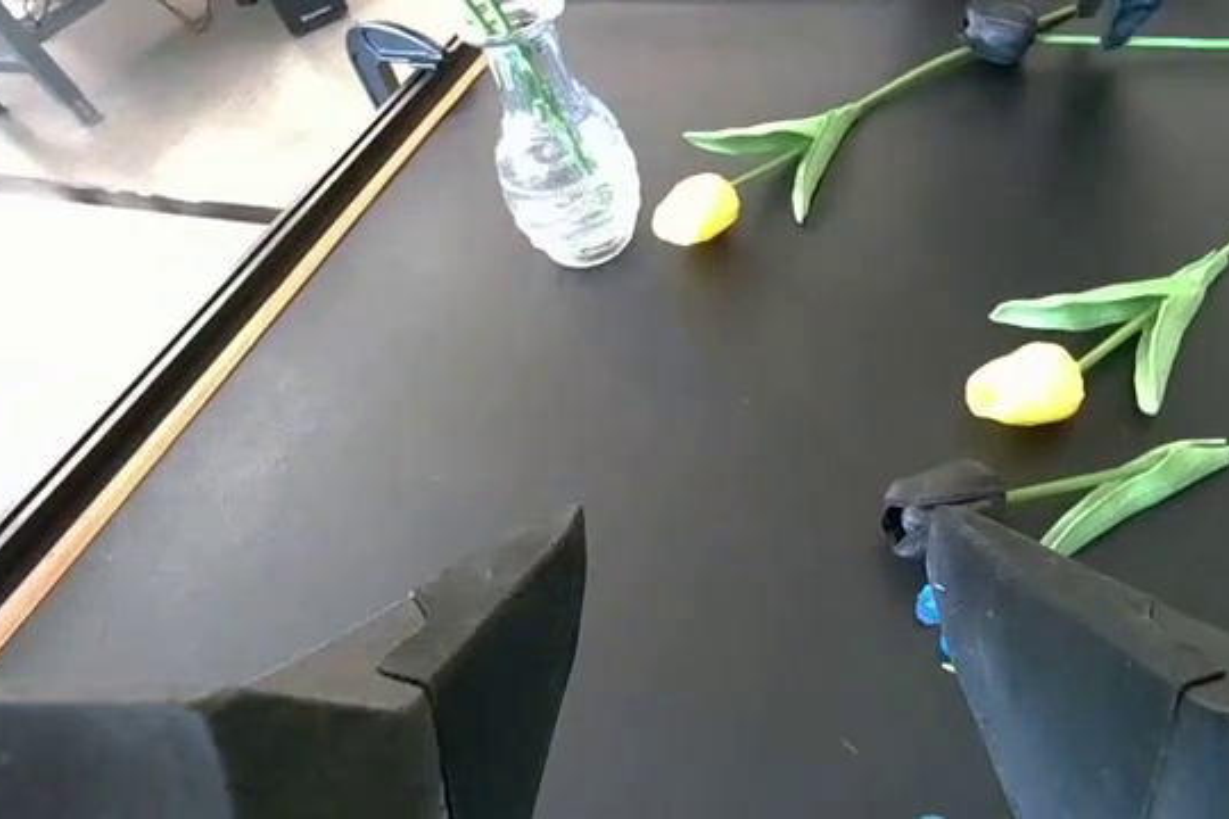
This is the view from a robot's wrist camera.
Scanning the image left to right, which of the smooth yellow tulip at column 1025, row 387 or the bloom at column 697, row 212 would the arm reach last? the smooth yellow tulip
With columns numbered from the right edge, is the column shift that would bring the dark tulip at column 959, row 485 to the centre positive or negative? positive
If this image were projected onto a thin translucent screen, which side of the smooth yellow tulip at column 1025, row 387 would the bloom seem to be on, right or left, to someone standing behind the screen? right
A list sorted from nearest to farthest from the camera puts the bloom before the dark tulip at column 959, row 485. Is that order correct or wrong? wrong
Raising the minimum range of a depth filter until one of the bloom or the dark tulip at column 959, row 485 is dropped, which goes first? the dark tulip
